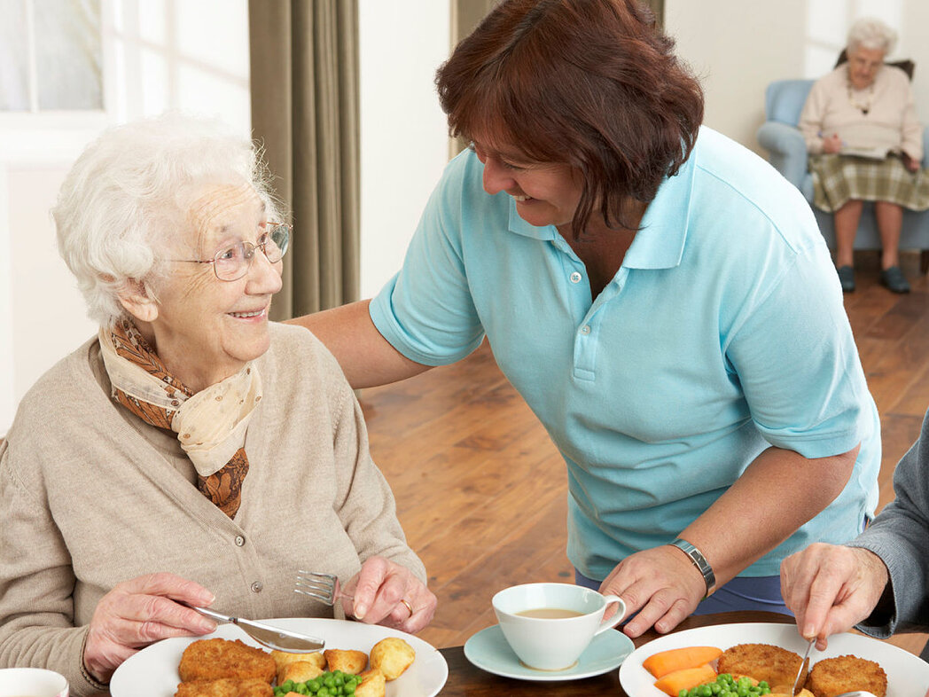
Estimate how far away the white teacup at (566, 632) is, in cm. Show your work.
Endpoints: (495, 612), (626, 612)
Physical size: about 12.2 cm
Size in pixels = 626 - 495 = 131 px
Focal length: about 1180 px
Depth = focal length * physical size / size in pixels = 1180 * 12.2 / 131 = 109.9 cm
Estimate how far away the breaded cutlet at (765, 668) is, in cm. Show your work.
Endpoints: (721, 654), (795, 678)
Physical size: about 7.5 cm
Size in pixels = sqrt((795 - 721)^2 + (678 - 654)^2) = 78 px
Depth = focal length * physical size / size in pixels = 1180 * 7.5 / 78 = 113.5 cm
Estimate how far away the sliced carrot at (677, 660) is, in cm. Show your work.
Endpoints: (645, 669), (718, 648)
Physical size: about 7.3 cm
Size in pixels = sqrt((718 - 645)^2 + (669 - 648)^2) = 76 px
Depth = focal length * physical size / size in pixels = 1180 * 7.3 / 76 = 113.3 cm
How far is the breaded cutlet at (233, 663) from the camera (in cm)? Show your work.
Endpoints: (180, 660), (275, 661)
Physical size: about 8.7 cm
Size in pixels = sqrt((275 - 180)^2 + (661 - 660)^2) = 95 px
Depth = focal length * physical size / size in pixels = 1180 * 8.7 / 95 = 108.1 cm
